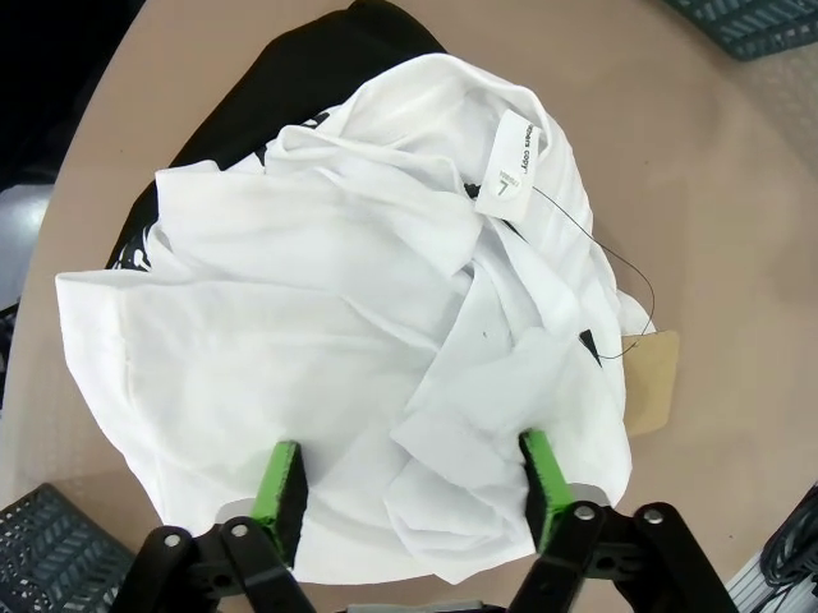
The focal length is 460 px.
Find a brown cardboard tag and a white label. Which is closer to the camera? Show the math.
Brown cardboard tag: at (652, 363), depth ≈ 17.6 cm
White label: at (506, 185), depth ≈ 13.1 cm
Comparison: 13.1 < 17.6
Closer: white label
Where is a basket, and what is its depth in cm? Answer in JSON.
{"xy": [60, 562], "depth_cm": 23.7}
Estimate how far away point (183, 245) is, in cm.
12.4
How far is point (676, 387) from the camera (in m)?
0.238
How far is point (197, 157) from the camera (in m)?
0.193
